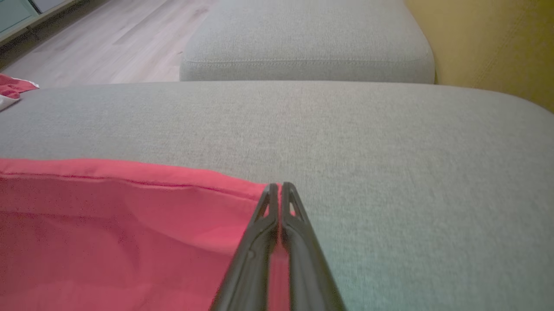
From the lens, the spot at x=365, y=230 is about 16cm away.
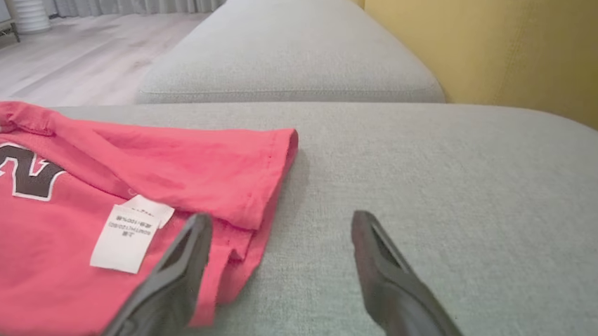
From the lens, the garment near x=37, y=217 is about 20cm away.
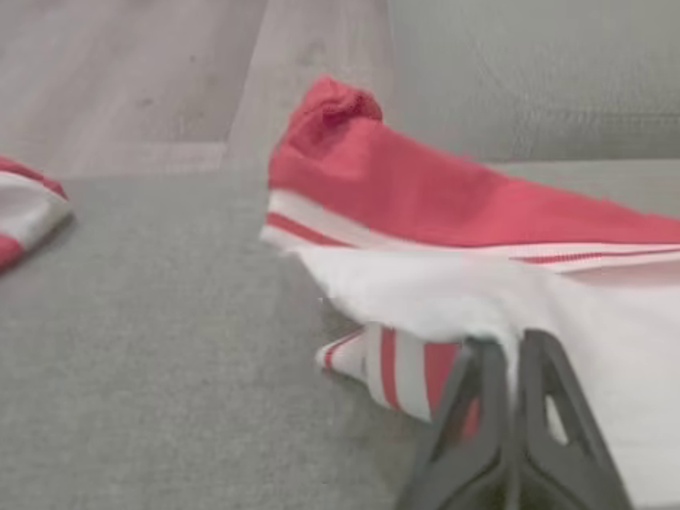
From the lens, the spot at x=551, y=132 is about 47cm away.
